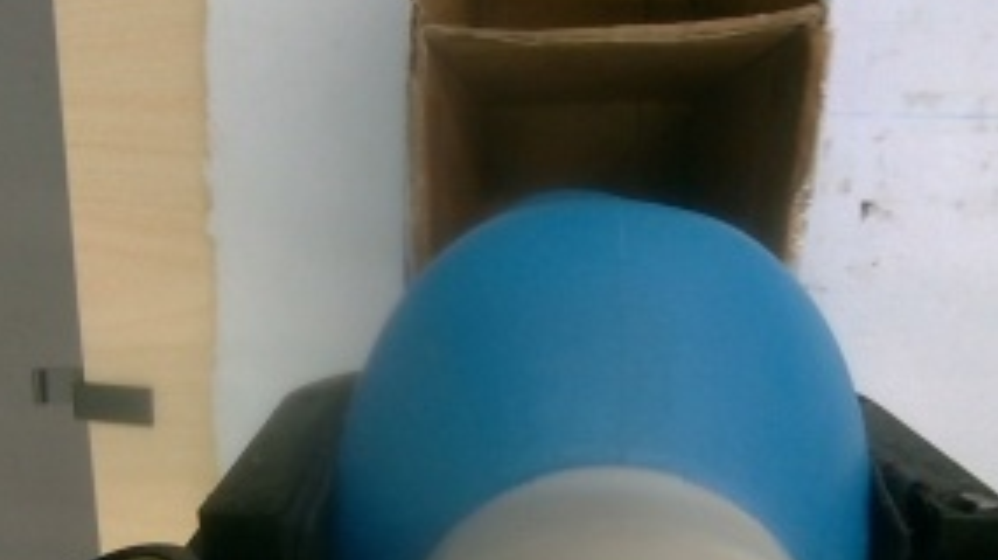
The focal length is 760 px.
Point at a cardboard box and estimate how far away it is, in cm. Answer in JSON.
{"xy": [639, 120], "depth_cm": 33.7}
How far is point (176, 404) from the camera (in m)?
0.404
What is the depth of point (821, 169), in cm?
33.8
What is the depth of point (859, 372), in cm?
35.4
